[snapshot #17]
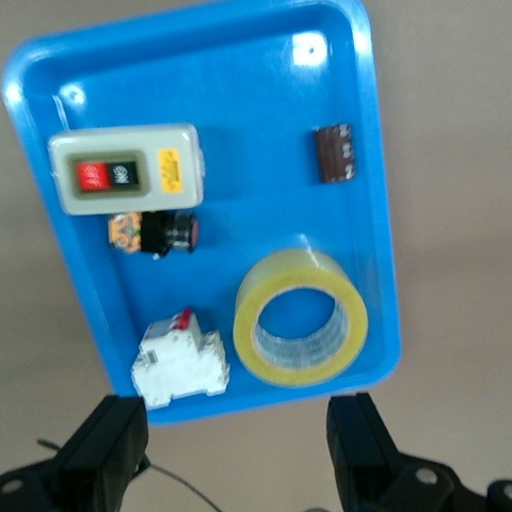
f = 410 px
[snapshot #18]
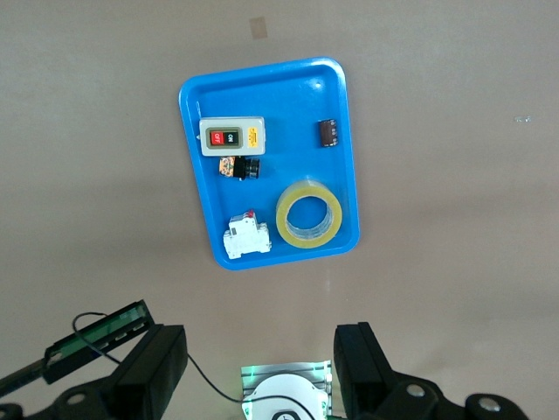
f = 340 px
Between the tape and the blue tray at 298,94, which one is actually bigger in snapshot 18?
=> blue tray
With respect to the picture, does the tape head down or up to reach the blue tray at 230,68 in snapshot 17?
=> up
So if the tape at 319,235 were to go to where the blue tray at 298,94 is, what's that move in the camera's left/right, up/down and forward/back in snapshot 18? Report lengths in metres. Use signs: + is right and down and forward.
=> [-0.038, -0.234, -0.036]
